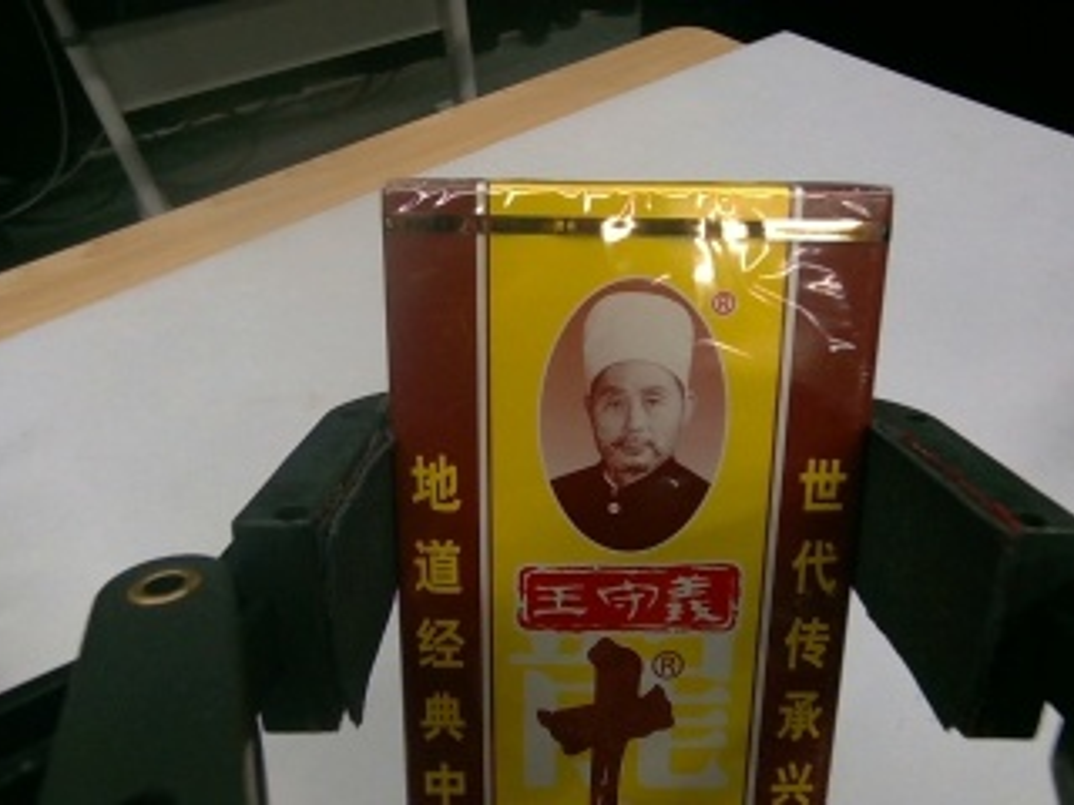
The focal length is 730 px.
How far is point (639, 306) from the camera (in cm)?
8.2
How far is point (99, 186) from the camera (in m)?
1.527
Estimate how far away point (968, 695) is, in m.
0.069
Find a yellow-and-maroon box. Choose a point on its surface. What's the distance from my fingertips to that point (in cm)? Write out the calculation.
Where the fingertips would meet: at (612, 451), depth ≈ 11.4 cm
Yellow-and-maroon box: at (636, 320), depth ≈ 8.2 cm
Ahead = object depth − fingertip depth = 8.2 − 11.4 = -3.2 cm
Right of the fingertips ≈ 0.0 cm
Down from the fingertips ≈ -1.7 cm
Total distance = √(ahead² + right² + down²) = √((-3.2)² + 0.0² + (-1.7)²) = 3.6 cm
